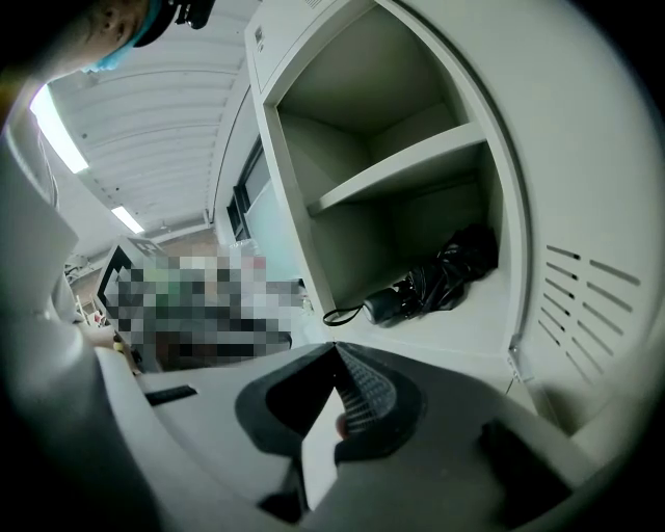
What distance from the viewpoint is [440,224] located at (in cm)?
42.0

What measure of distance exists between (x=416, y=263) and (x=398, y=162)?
344 millimetres

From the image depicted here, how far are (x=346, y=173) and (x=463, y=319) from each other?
389mm

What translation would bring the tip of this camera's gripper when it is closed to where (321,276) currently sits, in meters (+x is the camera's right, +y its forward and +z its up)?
(-0.014, 0.155, 0.032)

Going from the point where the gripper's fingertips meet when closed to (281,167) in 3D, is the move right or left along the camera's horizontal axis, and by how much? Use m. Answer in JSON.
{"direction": "left", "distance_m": 0.078}

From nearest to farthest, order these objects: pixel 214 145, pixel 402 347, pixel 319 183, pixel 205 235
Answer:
pixel 402 347 < pixel 319 183 < pixel 214 145 < pixel 205 235

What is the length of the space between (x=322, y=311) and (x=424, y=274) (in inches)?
6.74

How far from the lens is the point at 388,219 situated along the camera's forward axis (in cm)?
49.7

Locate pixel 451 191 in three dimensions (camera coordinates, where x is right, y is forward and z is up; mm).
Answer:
(338, 367, 210)

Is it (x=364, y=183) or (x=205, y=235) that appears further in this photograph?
(x=205, y=235)

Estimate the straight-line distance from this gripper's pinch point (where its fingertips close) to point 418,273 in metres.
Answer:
0.164

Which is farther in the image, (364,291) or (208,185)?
(208,185)

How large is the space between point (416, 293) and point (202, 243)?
449.4 centimetres

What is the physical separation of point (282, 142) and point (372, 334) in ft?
1.101

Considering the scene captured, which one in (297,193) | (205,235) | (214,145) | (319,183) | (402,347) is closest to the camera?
(402,347)

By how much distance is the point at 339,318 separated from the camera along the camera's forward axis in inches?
10.55

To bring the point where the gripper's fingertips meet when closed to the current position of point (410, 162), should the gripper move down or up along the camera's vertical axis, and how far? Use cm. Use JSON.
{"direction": "up", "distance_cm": 16.6}

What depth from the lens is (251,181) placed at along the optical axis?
2.210m

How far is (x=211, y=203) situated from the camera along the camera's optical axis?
2.817 meters

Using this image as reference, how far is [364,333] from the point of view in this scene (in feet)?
0.691

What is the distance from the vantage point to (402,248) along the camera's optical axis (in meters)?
0.526

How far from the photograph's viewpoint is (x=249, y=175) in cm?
218.5

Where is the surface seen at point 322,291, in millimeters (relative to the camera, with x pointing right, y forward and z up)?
(-19, 262, -45)

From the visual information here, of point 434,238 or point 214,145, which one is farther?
point 214,145

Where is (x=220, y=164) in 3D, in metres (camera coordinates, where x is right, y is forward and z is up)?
(-1.696, 1.824, 1.502)

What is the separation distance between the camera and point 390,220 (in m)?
0.507

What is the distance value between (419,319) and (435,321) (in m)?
0.023
